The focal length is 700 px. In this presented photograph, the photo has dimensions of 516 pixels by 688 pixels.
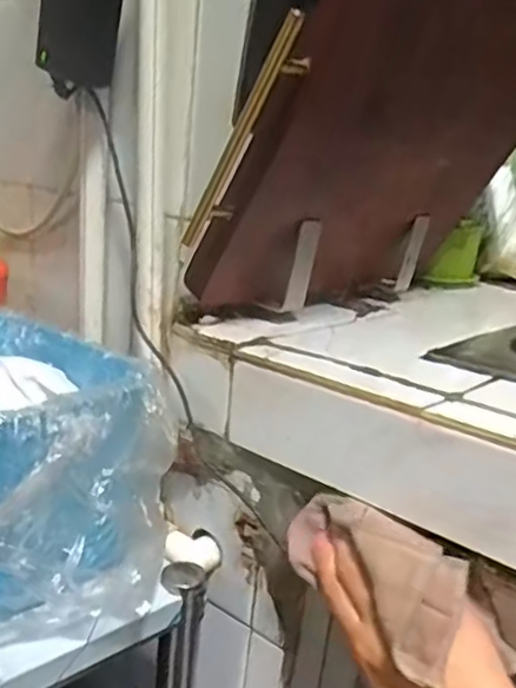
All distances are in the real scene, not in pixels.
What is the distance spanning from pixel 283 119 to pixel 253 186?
45 mm

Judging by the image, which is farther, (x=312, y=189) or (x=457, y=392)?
(x=312, y=189)

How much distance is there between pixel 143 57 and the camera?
0.493 meters

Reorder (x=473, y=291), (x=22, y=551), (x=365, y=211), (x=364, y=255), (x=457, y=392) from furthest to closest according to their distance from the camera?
1. (x=473, y=291)
2. (x=364, y=255)
3. (x=365, y=211)
4. (x=457, y=392)
5. (x=22, y=551)

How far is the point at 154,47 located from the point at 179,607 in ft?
1.232

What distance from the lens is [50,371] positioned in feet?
1.659

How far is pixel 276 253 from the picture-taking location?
52.9 cm

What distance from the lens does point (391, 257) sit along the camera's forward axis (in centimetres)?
66.7

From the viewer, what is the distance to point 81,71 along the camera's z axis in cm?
51.9

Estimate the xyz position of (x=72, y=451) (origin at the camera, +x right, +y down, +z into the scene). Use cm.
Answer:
(-10.3, 6.0, 37.8)

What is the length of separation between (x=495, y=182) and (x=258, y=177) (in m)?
0.430

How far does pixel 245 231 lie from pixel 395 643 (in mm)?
285

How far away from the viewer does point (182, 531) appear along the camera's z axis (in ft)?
1.831

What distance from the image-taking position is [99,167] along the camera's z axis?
549 mm

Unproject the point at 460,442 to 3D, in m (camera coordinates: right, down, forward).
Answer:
(0.110, 0.055, 0.389)

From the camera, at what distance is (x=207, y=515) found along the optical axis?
0.544 meters

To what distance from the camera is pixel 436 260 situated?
766mm

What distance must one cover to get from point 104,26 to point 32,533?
342 mm

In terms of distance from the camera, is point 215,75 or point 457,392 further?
point 215,75

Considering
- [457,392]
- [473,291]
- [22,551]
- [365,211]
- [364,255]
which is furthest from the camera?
[473,291]

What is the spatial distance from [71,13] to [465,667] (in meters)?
0.485

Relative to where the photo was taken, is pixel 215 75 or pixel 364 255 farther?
pixel 364 255

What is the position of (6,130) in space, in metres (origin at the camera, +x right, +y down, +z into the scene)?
(-0.234, -0.195, 0.667)
